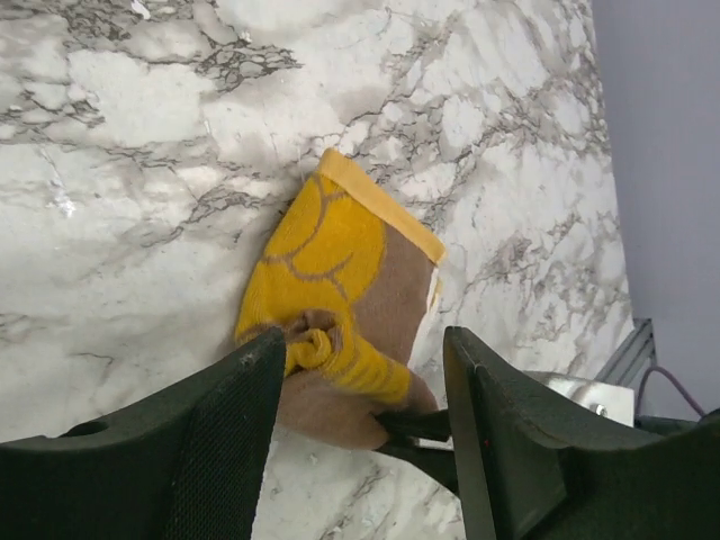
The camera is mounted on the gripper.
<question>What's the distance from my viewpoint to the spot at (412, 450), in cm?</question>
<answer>Approx. 26.9 cm</answer>
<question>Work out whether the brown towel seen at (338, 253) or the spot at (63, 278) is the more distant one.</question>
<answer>The brown towel seen at (338, 253)</answer>
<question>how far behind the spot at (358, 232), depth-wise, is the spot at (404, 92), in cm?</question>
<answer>Approx. 6.6 cm</answer>
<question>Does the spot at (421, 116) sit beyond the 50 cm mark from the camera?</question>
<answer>No</answer>
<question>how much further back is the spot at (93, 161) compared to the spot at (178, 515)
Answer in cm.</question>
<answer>Approx. 13.9 cm</answer>
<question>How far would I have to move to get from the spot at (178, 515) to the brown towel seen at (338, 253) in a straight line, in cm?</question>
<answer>Approx. 21.6 cm</answer>
